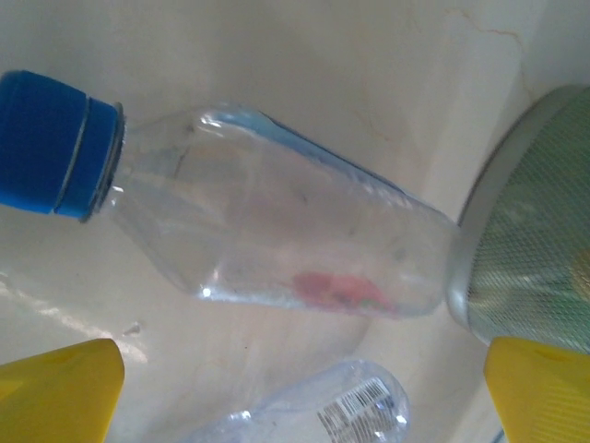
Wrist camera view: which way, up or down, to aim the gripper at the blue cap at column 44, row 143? Direction: up.
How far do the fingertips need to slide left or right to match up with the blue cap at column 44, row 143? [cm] Should be 5.7 cm to the left.
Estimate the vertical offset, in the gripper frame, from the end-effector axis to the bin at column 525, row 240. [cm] In the tool frame, the vertical correction needed to align with the bin at column 525, row 240 is 2.5 cm down.
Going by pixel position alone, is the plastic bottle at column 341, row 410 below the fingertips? Yes.
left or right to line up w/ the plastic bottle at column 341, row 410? Going by the photo, right.
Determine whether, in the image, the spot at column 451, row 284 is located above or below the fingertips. In the image, the spot at column 451, row 284 is above the fingertips.
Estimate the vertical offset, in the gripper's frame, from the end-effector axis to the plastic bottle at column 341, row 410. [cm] Jog 9.9 cm down.
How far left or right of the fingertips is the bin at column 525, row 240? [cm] 12.7 cm to the right to line up with the bin at column 525, row 240.
